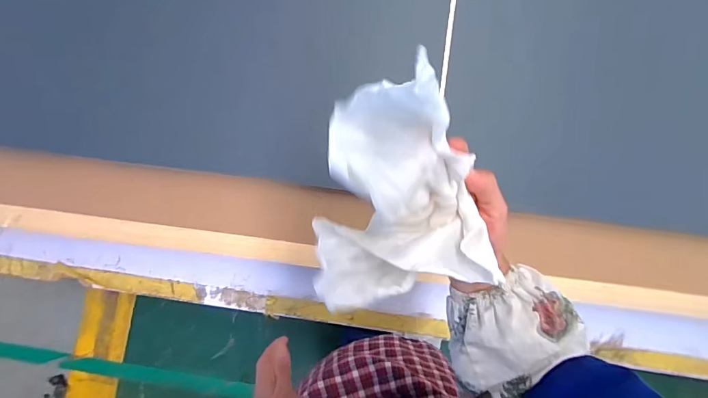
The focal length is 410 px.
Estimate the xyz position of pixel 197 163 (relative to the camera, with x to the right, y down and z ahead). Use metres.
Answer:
(-0.521, -0.117, 1.367)

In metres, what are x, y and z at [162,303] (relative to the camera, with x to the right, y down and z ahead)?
(-0.602, 0.330, 1.291)

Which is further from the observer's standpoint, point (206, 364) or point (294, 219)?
point (294, 219)

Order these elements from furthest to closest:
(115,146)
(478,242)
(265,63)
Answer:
(265,63), (115,146), (478,242)

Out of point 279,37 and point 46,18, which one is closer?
point 46,18

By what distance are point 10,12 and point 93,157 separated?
1.311 feet

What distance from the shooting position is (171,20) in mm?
1295

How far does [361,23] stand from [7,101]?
3.554 feet

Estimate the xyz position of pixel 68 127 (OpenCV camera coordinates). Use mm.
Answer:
(-806, -202, 1158)

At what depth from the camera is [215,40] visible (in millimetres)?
1381

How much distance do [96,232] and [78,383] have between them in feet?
1.805

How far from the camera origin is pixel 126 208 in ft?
4.313

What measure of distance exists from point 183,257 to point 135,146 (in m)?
0.433

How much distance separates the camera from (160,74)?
1.296 meters

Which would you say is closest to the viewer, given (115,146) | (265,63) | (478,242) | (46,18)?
(478,242)

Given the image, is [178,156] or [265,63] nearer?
[178,156]

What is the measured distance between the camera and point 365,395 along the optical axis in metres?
0.705

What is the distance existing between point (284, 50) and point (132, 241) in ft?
2.803

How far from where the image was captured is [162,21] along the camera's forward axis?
4.181 ft

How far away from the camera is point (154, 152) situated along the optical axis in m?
1.324

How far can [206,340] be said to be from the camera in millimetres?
1287

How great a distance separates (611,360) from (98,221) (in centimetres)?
142.4

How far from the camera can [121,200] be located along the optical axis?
130.5cm
